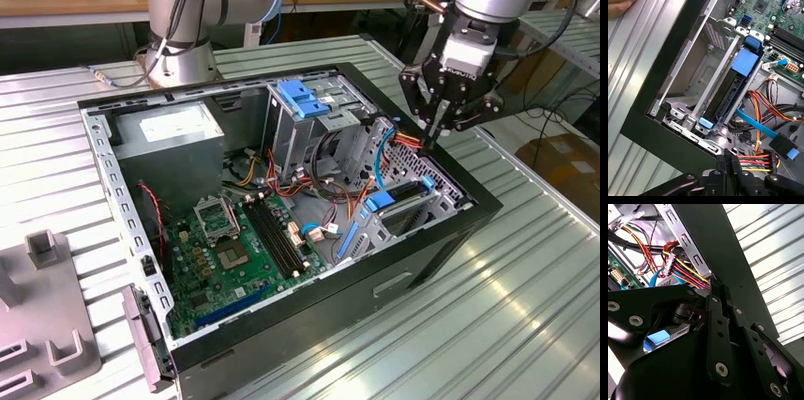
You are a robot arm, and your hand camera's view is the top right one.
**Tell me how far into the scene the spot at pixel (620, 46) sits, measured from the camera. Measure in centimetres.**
38.1 cm

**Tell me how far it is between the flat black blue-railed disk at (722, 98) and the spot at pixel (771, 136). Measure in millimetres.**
75 mm

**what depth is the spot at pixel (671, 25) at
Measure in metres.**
0.360 m

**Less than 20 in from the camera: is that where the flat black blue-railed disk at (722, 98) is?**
Yes

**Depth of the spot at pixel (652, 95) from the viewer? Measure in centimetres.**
18.5 cm

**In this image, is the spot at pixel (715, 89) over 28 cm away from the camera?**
No

